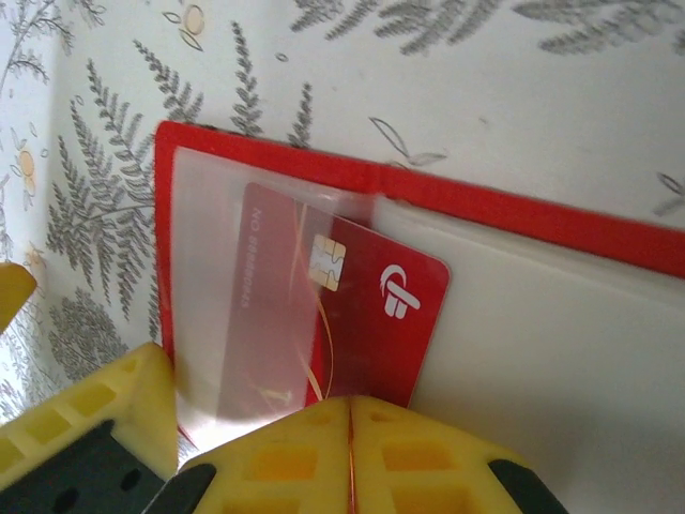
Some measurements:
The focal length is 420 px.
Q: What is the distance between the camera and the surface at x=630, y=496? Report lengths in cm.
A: 7.4 cm.
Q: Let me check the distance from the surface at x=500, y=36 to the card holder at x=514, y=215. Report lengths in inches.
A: 1.2 in.
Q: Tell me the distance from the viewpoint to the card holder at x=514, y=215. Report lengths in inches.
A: 3.0 in.
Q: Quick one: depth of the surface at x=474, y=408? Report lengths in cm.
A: 8.7 cm.
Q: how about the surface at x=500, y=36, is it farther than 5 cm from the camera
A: Yes.
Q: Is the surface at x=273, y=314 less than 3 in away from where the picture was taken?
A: No.
